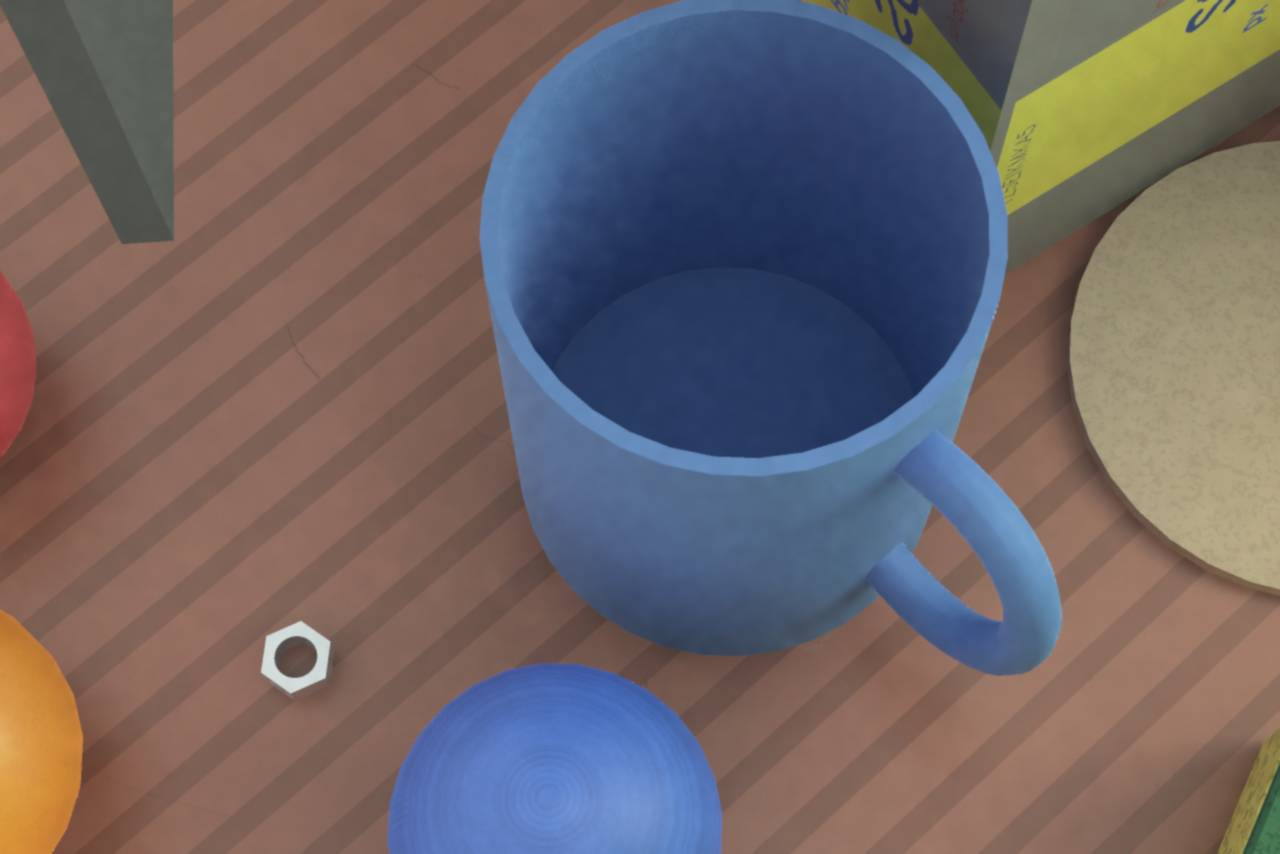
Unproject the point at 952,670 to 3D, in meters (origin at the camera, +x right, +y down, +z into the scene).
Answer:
(0.062, 0.049, 0.486)

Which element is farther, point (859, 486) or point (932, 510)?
point (932, 510)

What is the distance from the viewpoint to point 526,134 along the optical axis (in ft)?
1.331

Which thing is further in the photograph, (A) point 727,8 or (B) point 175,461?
(B) point 175,461

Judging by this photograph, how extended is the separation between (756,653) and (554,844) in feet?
0.282

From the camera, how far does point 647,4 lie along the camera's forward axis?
53.8 cm

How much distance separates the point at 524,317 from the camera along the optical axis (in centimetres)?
45.5

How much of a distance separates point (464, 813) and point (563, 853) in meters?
0.019

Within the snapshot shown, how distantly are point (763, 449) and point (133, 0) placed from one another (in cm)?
18.8

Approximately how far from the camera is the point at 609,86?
422 millimetres

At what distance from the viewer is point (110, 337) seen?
51.2 cm

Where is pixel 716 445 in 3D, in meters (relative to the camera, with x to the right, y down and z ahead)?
(0.016, 0.004, 0.498)

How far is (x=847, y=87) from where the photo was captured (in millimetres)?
427

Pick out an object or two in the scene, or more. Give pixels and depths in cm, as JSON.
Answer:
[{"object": "nut", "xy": [290, 640], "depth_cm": 48.5}]

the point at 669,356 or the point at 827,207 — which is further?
the point at 669,356

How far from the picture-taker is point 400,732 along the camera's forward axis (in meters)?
0.483

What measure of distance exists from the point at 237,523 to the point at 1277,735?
211mm

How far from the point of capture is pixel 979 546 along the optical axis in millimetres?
399
